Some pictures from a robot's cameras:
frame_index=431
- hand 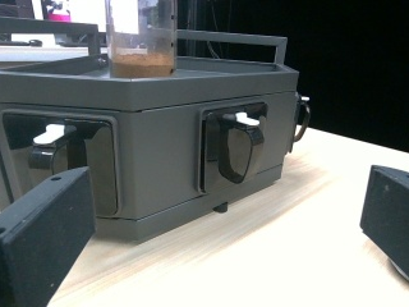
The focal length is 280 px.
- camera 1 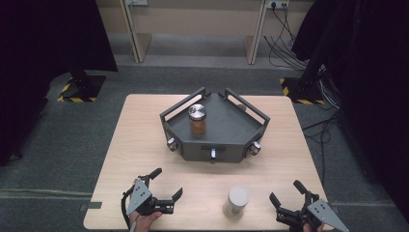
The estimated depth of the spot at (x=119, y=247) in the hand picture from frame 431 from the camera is 227 millimeters.
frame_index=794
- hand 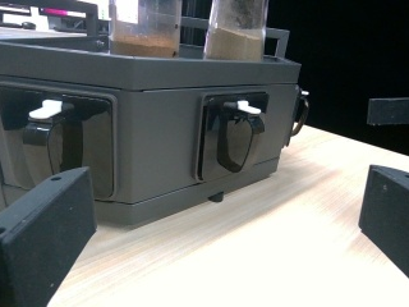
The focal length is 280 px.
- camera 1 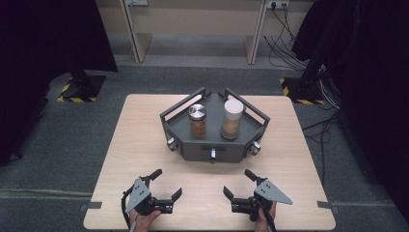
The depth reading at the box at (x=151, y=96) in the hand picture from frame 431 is 190 millimeters.
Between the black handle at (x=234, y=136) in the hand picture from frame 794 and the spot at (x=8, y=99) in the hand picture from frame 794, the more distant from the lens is the black handle at (x=234, y=136) in the hand picture from frame 794.
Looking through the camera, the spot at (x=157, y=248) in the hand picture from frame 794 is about 210 millimeters away.
